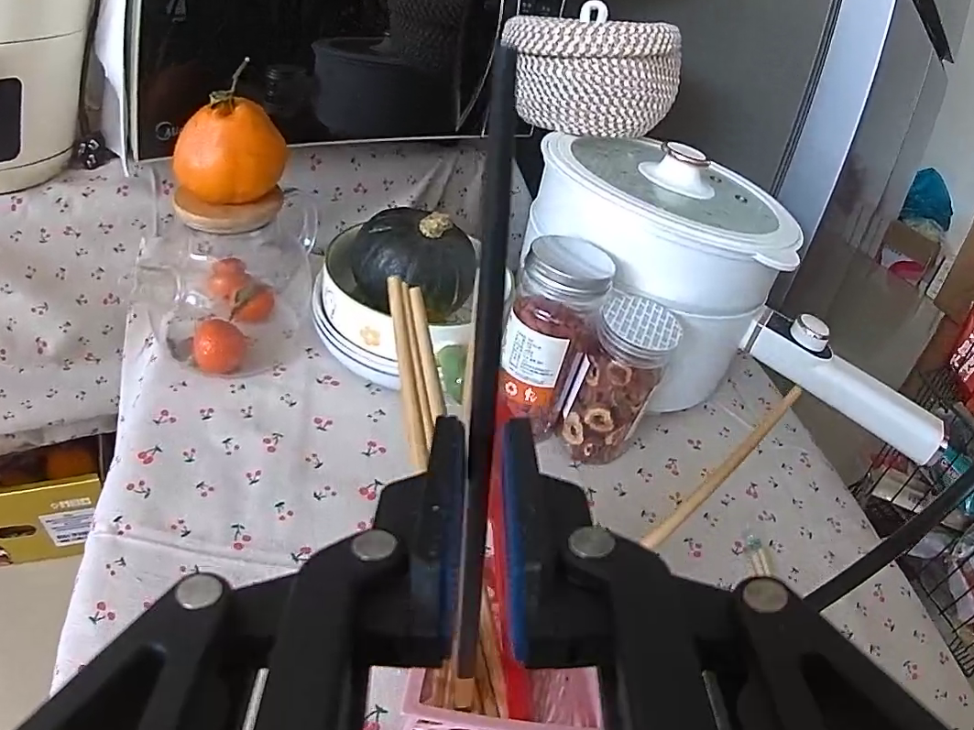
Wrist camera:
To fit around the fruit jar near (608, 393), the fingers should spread 2.2 inches.
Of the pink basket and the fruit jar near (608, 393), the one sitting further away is the fruit jar.
